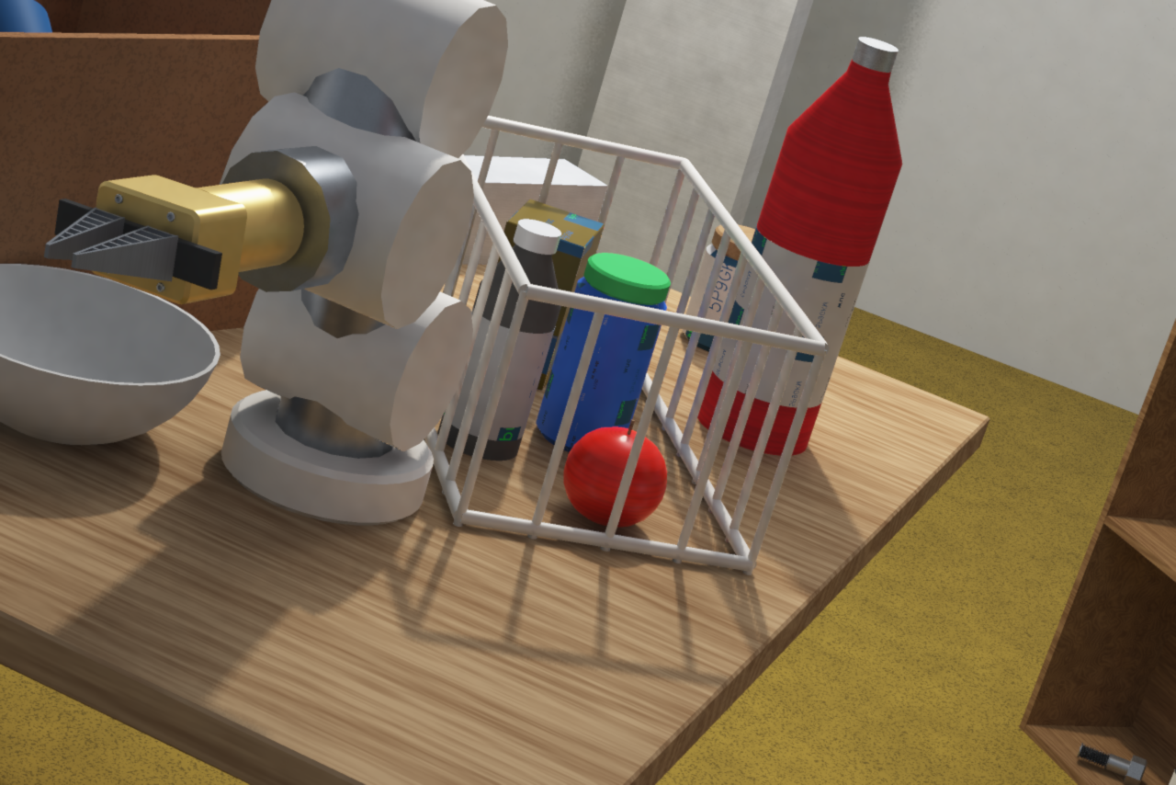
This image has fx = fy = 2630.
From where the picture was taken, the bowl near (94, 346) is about 1.72 m away.
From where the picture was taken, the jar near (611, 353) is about 1.82 m away.
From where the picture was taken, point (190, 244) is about 1.31 m away.
